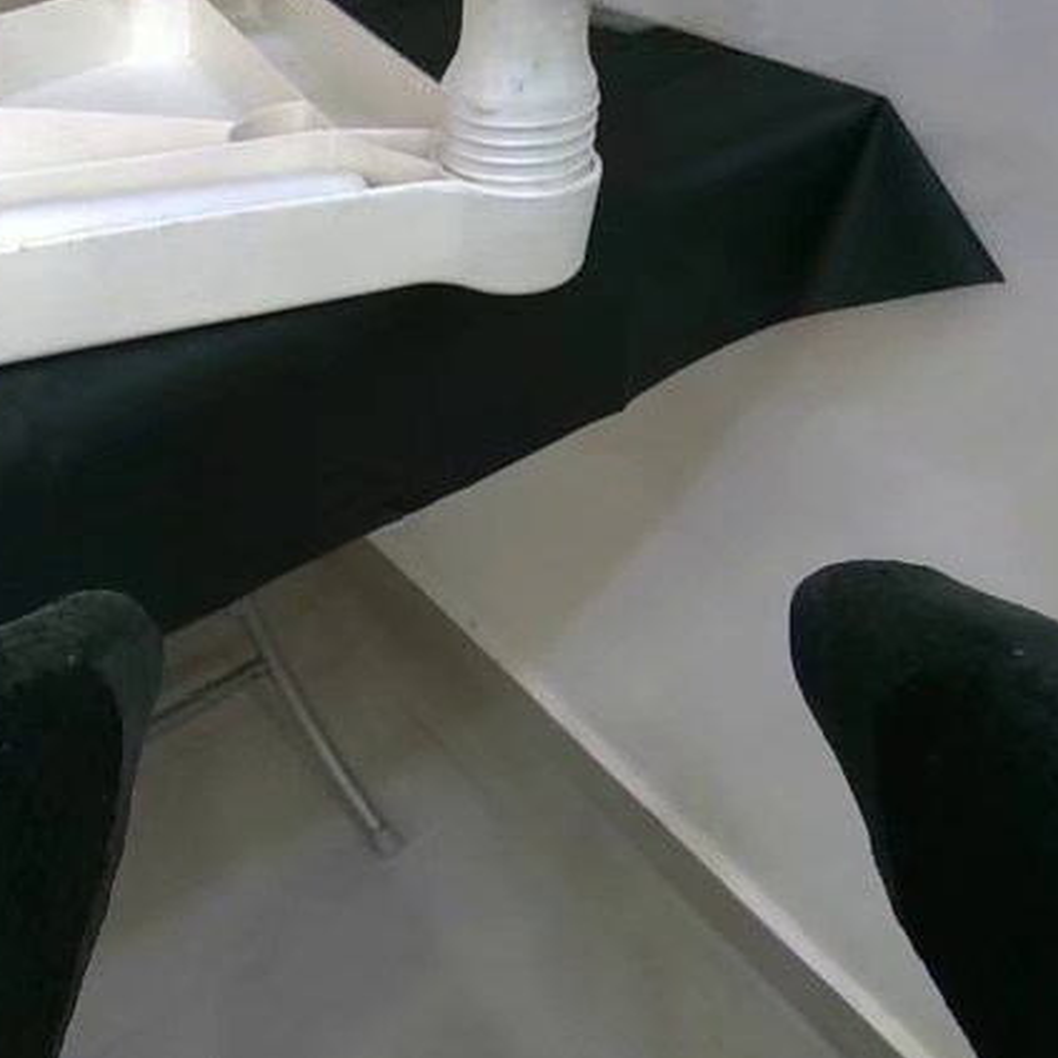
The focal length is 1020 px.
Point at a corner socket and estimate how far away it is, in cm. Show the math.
Location: (518, 126)
Endpoints: (460, 48), (590, 52)
Size in the image = √((590 − 460)² + (52 − 48)²) = 130 px
Physical size ≈ 4.0 cm
Distance = focal length × physical size / size in the image = 1020 × 4.0 / 130 = 31.4 cm
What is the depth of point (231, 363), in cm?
31.7
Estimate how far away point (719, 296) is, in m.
0.463
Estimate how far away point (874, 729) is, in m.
0.084
